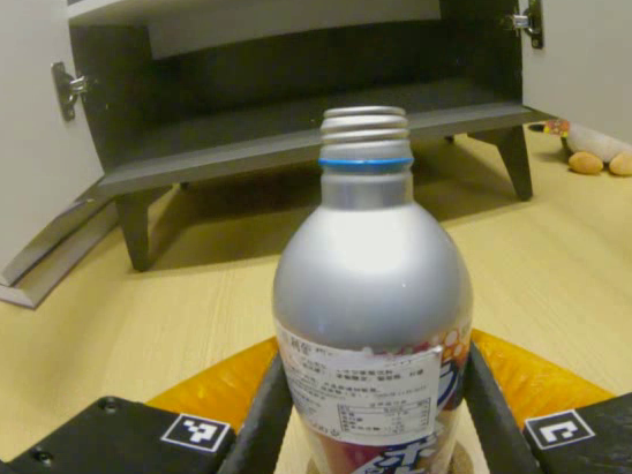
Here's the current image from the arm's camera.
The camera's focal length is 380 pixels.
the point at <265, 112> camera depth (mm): 416
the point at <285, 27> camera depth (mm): 435
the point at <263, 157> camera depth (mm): 291
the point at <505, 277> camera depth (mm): 282
